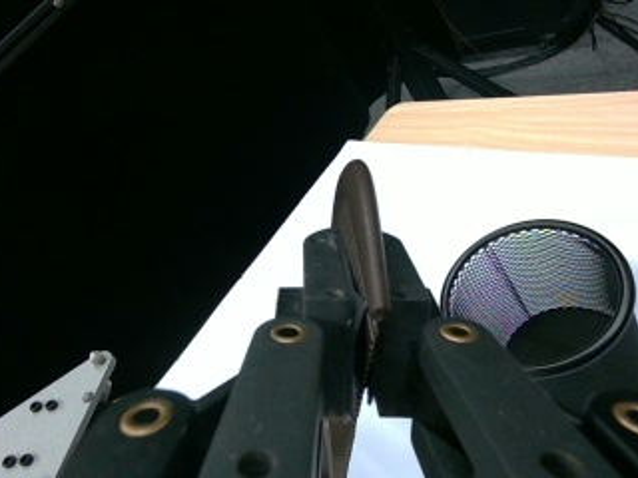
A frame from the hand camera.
What is the depth value of the spot at pixel (278,54)? Answer in metres.
About 1.337 m.
Find the depth of the spot at pixel (134,228). Answer in metres.
About 1.122 m.
The spot at pixel (419,40) is how far from the camera? Answer in metres.
About 1.440 m.
How far away from the viewer does the spot at pixel (497,166) sit? Answer in metres.
About 0.417 m.
Along the viewing direction, how far away is the spot at pixel (443,178)? Answer in metres.
About 0.452 m.
